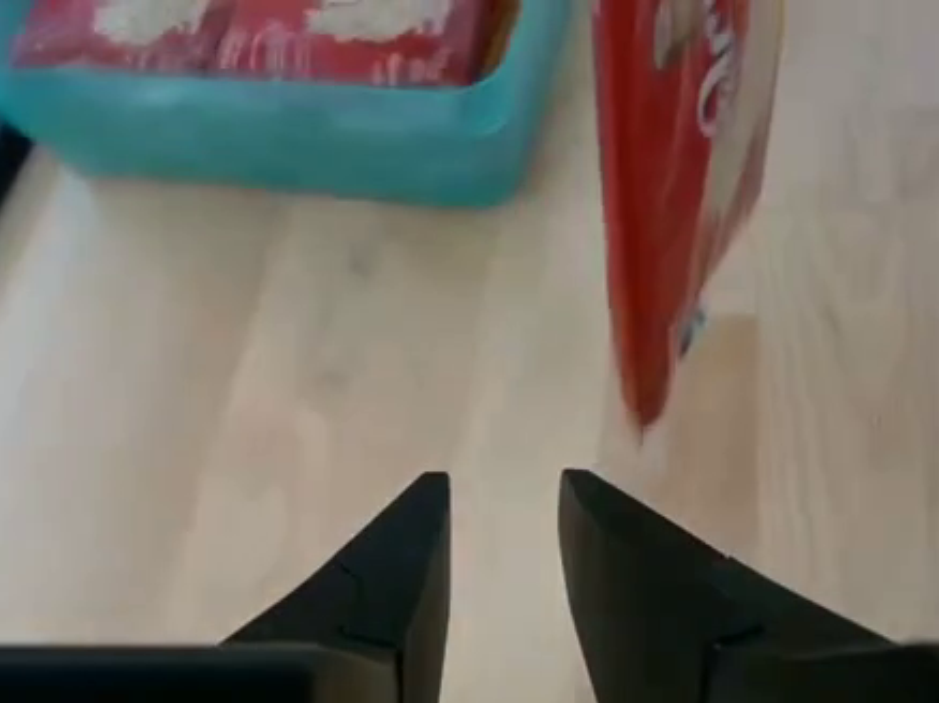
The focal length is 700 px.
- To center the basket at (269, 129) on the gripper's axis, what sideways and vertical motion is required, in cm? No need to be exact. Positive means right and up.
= [-8, 6]
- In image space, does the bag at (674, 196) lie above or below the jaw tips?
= above
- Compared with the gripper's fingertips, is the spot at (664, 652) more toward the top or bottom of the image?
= bottom
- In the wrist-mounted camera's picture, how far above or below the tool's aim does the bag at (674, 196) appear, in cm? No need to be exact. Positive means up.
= 5
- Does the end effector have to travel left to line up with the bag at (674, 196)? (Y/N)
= N
